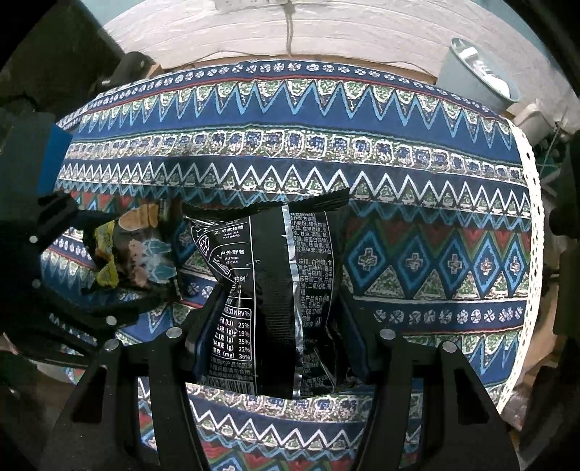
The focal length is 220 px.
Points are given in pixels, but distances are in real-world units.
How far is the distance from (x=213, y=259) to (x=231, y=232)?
0.01m

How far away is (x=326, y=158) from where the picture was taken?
0.17m

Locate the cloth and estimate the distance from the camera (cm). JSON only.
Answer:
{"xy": [326, 120], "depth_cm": 16.7}

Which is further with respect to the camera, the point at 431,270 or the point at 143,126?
the point at 143,126

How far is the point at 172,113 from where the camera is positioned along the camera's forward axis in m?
0.19

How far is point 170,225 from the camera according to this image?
0.587 ft

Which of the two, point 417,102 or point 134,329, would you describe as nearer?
point 417,102

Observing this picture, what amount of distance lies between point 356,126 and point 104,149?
0.939ft

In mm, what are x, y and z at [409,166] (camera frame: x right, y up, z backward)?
(103, 55, -152)

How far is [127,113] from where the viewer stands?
0.20 metres

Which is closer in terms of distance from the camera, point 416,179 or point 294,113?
point 416,179

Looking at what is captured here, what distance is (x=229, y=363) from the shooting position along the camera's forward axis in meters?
0.08

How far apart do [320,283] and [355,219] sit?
0.281ft

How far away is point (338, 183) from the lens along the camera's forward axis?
16.3 centimetres

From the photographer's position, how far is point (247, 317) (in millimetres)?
83

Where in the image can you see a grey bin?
(475, 73)

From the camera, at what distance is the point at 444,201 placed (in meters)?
0.14

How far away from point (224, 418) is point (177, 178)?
0.703 ft

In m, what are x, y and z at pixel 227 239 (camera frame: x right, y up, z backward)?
(-0.022, -0.002, -0.092)
